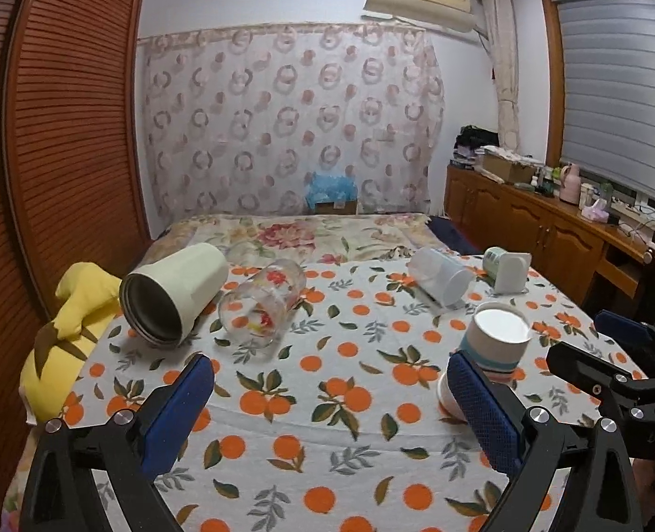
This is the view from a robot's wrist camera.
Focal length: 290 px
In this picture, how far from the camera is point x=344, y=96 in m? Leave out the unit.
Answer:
1.88
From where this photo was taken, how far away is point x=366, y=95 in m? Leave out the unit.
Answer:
1.88
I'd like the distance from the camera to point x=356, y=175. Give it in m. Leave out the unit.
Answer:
2.15
